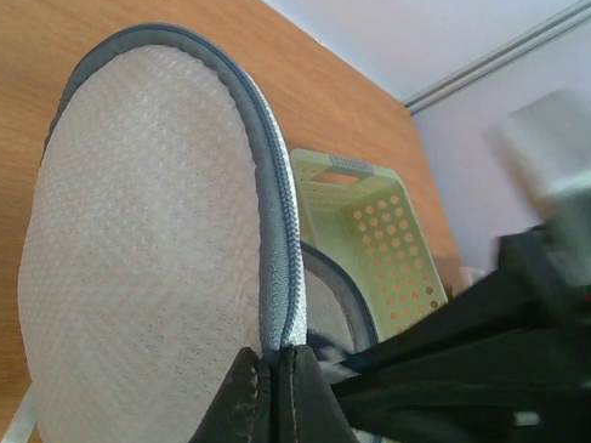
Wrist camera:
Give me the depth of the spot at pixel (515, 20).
It's 81.6 cm away.

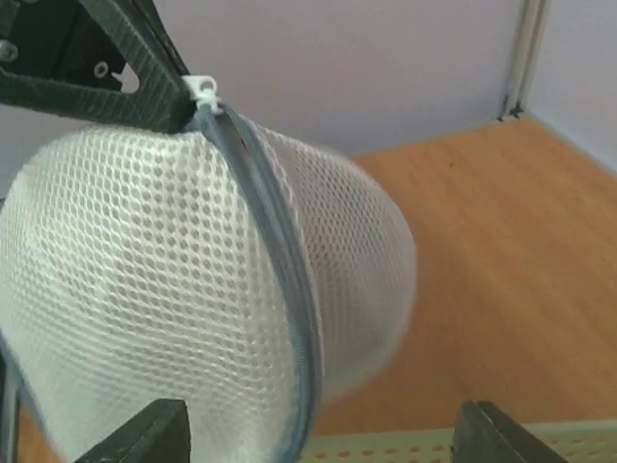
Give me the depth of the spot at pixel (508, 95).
It's 76.4 cm away.

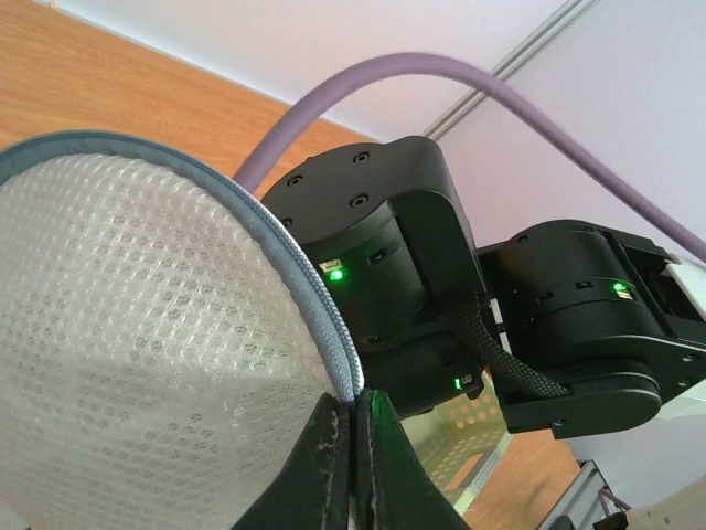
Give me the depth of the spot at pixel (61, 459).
It's 11.9 cm away.

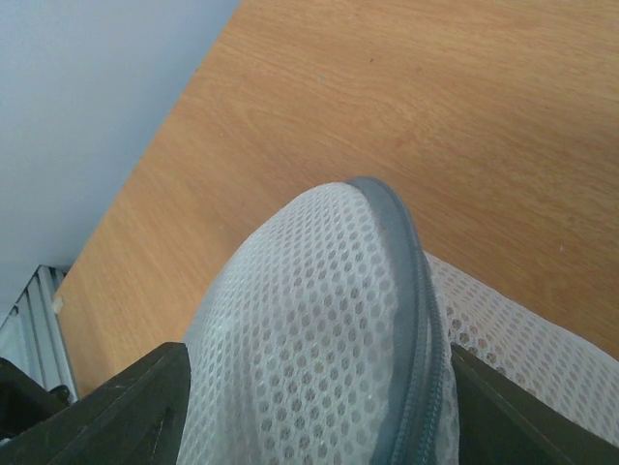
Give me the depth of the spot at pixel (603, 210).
It's 17.4 cm away.

